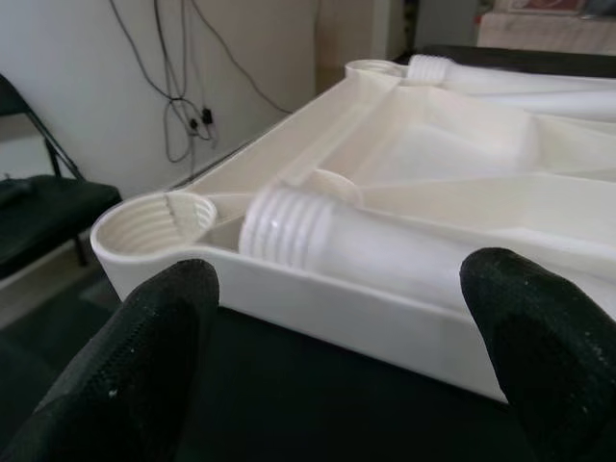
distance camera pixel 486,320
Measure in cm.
8.9cm
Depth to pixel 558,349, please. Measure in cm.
6.6cm
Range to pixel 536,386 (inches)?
2.8in
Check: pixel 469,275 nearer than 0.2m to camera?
Yes
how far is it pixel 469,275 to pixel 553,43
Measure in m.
1.190m
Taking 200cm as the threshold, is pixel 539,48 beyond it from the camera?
No
